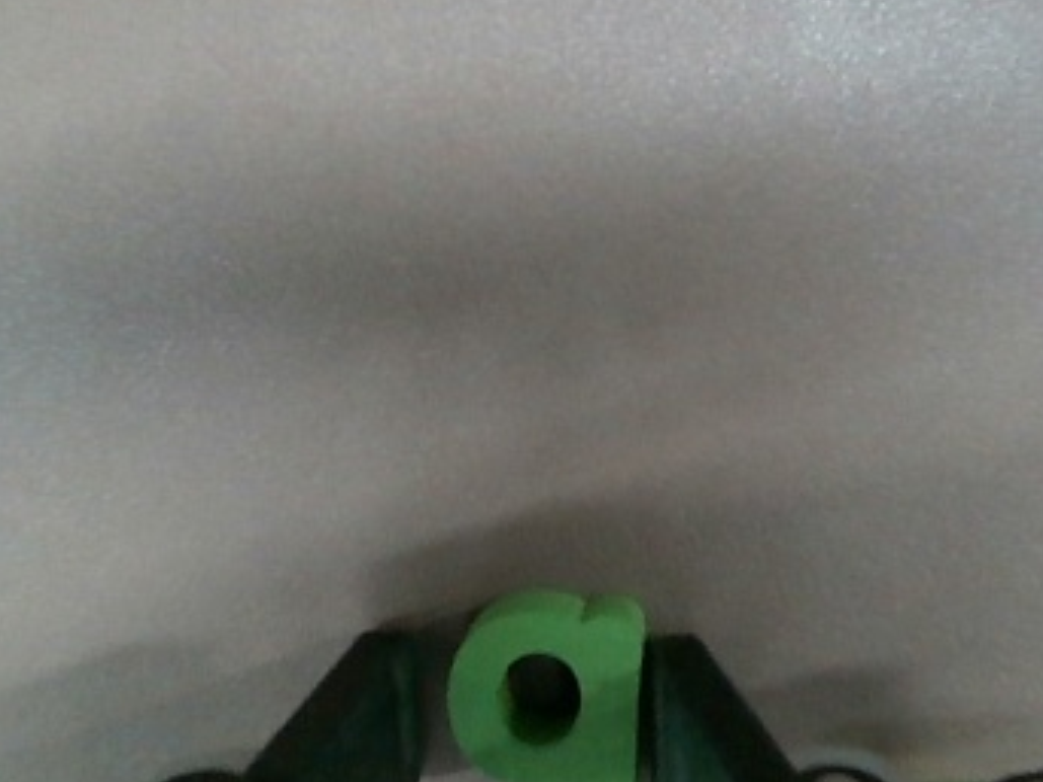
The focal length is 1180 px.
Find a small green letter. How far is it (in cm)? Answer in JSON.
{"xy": [548, 661], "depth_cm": 15.2}
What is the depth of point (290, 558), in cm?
15.1
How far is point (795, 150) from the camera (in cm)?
14.5
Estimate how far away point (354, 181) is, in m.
0.147
